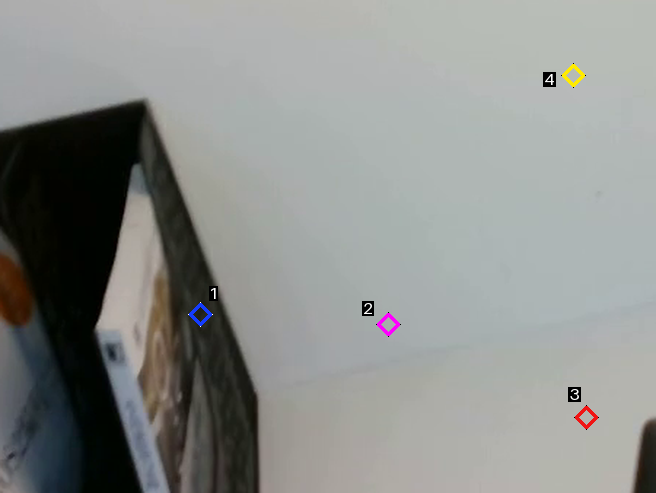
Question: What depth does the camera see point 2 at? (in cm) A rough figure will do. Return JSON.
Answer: {"value_cm": 72}

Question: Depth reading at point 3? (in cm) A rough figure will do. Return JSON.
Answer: {"value_cm": 63}

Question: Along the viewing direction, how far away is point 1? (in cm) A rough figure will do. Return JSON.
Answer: {"value_cm": 60}

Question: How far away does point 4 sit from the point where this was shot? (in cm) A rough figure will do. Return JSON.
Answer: {"value_cm": 61}

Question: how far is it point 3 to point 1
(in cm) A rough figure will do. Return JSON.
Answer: {"value_cm": 29}

